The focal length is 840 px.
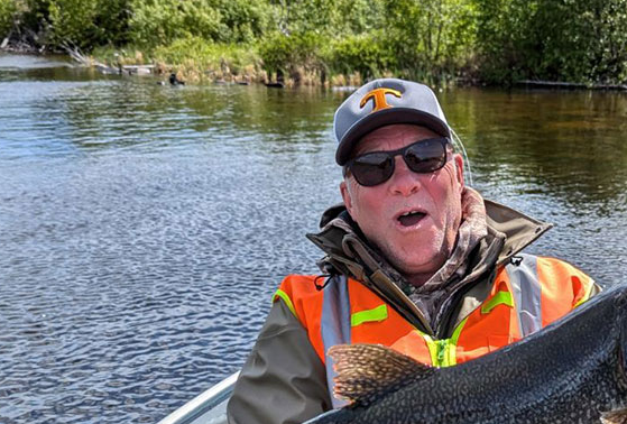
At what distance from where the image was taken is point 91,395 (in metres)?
11.5

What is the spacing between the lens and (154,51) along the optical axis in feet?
217

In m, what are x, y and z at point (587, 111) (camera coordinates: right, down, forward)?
(12.79, -4.79, 38.65)

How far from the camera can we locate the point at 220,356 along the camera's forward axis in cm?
1249

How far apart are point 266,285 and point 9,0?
265ft

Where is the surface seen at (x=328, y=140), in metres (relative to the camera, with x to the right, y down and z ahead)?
(0.61, -2.59, 31.94)

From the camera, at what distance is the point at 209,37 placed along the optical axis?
65502mm

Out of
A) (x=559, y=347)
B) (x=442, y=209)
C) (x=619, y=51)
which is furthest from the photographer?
(x=619, y=51)

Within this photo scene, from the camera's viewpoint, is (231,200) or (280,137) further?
(280,137)

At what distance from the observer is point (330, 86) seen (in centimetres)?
5090

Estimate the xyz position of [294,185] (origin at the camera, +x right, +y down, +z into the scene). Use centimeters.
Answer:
(-49, -71, 2445)

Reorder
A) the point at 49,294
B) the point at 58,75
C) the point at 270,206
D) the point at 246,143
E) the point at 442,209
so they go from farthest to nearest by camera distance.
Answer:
the point at 58,75 > the point at 246,143 > the point at 270,206 > the point at 49,294 > the point at 442,209

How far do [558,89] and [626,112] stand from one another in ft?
37.7

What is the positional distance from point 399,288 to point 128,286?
12.8m

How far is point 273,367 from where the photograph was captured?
11.7ft

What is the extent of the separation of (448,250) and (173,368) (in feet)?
29.6

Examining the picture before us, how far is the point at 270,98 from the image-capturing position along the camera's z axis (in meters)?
46.2

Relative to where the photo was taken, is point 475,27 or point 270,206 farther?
point 475,27

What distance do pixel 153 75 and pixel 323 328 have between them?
5753cm

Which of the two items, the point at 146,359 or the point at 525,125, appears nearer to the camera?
the point at 146,359

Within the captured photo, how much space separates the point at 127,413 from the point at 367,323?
800 cm

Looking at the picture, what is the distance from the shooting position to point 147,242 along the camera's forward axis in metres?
18.9

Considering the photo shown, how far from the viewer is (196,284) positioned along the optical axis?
52.0 ft
